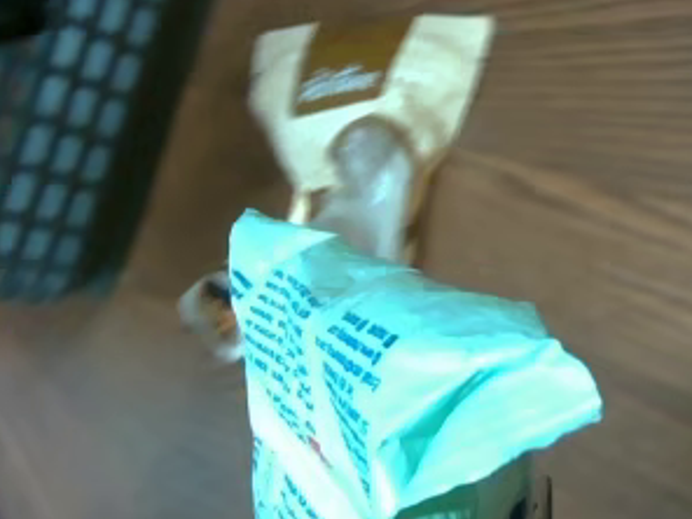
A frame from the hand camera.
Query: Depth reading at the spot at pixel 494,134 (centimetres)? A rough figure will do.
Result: 39 centimetres
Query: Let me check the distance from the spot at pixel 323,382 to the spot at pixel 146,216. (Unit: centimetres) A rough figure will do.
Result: 56 centimetres
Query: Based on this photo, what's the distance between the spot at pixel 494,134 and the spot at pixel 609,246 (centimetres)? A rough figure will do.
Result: 10 centimetres
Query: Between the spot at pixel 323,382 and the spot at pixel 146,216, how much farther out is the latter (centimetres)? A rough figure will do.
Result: 54 centimetres
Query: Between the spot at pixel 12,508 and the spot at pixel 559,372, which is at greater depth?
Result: The spot at pixel 12,508
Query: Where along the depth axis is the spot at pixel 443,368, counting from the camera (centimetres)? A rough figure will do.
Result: 9 centimetres
